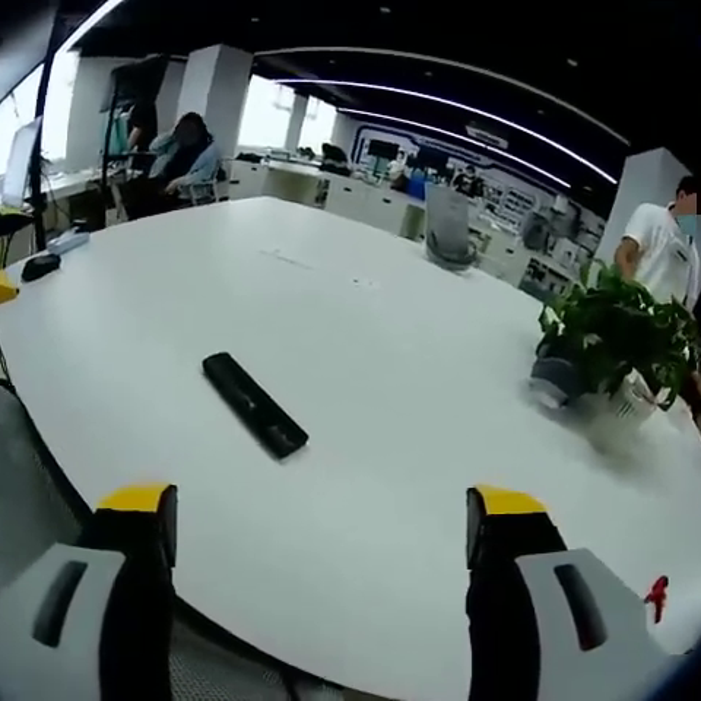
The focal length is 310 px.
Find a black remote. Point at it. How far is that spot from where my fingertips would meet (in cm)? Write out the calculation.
Where the fingertips would meet: at (346, 478), depth ≈ 12.8 cm
Black remote: at (263, 416), depth ≈ 29.8 cm
Forward = object depth − fingertip depth = 29.8 − 12.8 = 17.0 cm
Right of the fingertips ≈ -6.8 cm
Down from the fingertips ≈ 0.9 cm
Straight-line distance = √(forward² + right² + down²) = √(17.0² + (-6.8)² + 0.9²) = 18.3 cm
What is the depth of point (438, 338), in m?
0.521
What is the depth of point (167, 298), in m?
0.458
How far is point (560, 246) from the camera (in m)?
2.332
